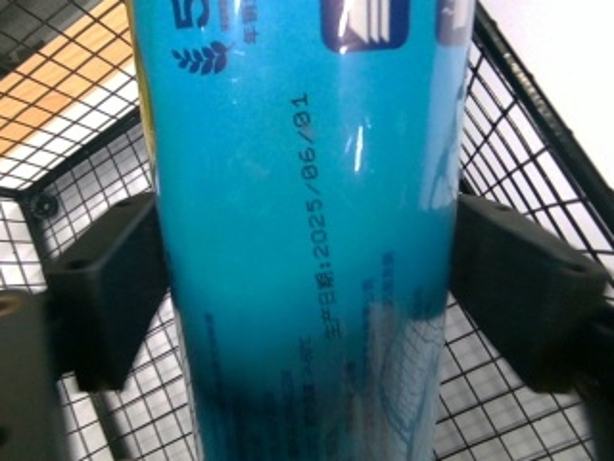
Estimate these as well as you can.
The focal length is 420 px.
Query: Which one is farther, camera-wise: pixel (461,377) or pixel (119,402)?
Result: pixel (119,402)
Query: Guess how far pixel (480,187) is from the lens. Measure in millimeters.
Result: 182 mm
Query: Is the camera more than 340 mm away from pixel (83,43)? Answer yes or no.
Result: no
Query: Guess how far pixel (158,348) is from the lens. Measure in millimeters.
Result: 208 mm
